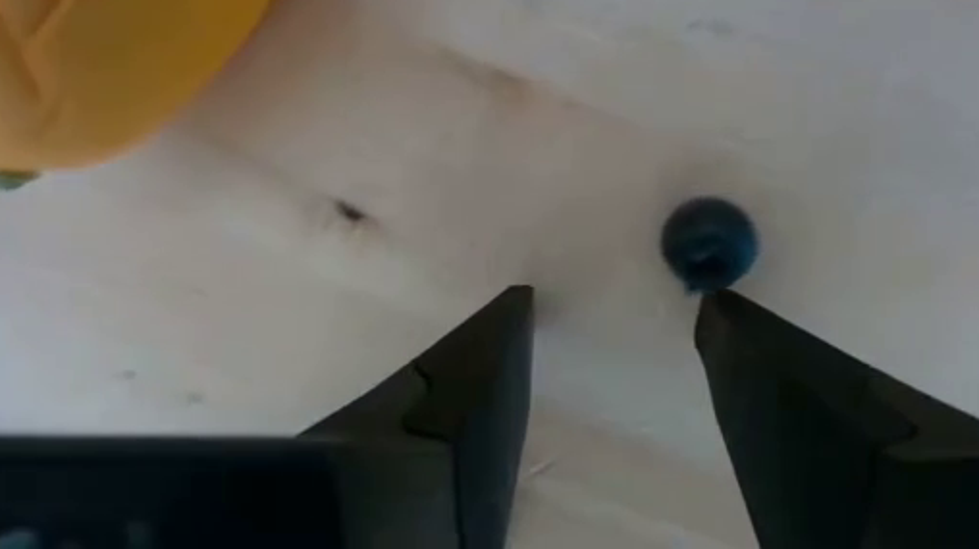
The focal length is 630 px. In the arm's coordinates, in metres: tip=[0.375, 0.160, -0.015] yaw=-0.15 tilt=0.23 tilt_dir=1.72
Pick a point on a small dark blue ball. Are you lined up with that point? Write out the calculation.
Small dark blue ball: at (708, 241)
Going straight down, the gripper lands at: (622, 311)
Error right in the picture ≈ 0.013 m
Error up in the picture ≈ 0.014 m
Picture right, in the arm's axes = (cos(yaw), sin(yaw)) = (cos(-0.15), sin(-0.15)) = (0.989, -0.149)
Picture up, in the arm's axes = (-sin(yaw), cos(yaw)) = (0.149, 0.989)
Move = error right × picture right + error up × picture up = 0.013 × (0.989, -0.149) + 0.014 × (0.149, 0.989) = (0.015, 0.012) m
Goal = tip + move = (0.375, 0.160) + (0.015, 0.012) = (0.390, 0.172) m
Distance to move = √(0.015² + 0.012²) = 0.019 m
Lined up (within 0.02 m)? 0.019 < 0.02, so yes
